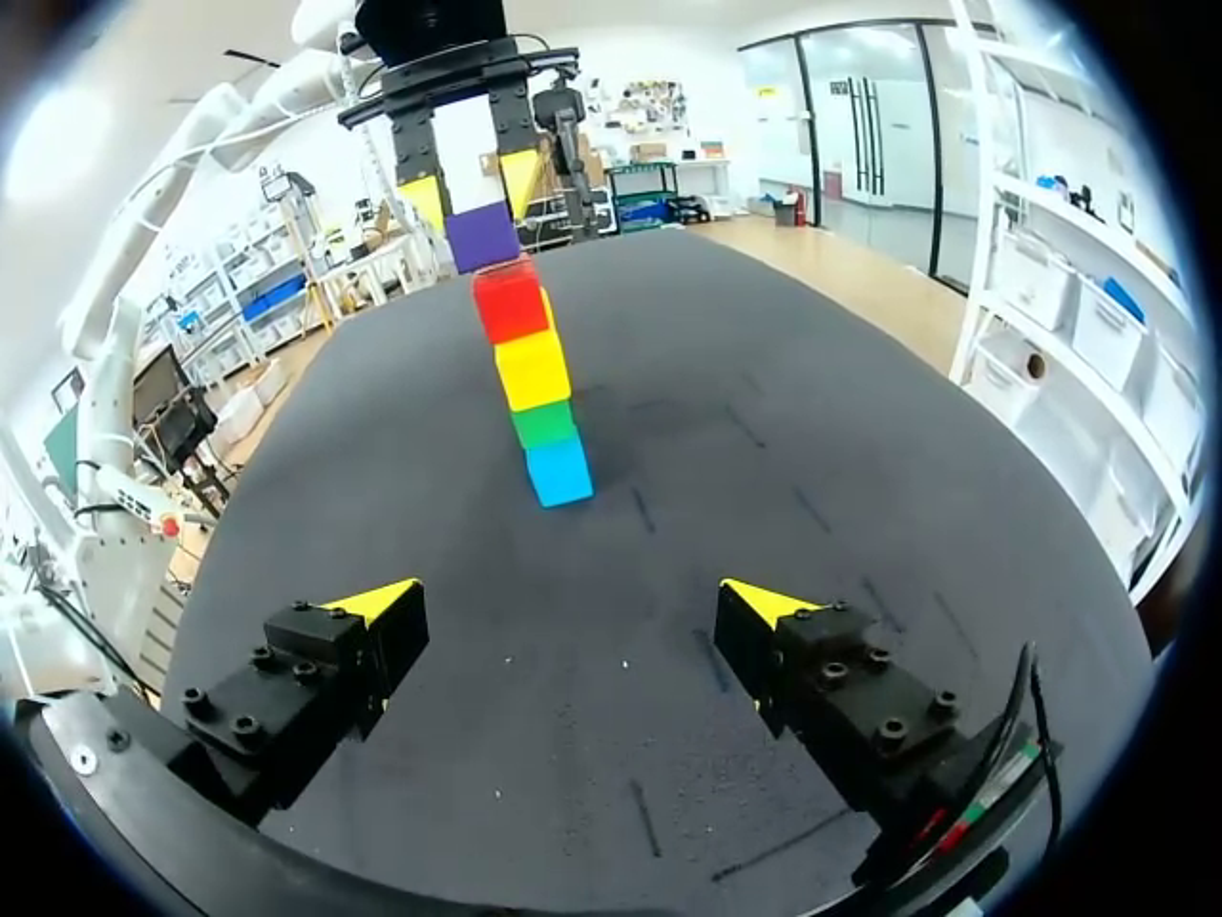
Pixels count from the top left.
Q: What is the distance between the camera and the purple cube at (482, 234)?
A: 0.17 metres
Q: narrower than 0.06 metres, the yellow cube at (531, 371)? (yes/no)
A: yes
Q: What's the range from the camera to the yellow cube at (531, 371)?
A: 0.18 metres
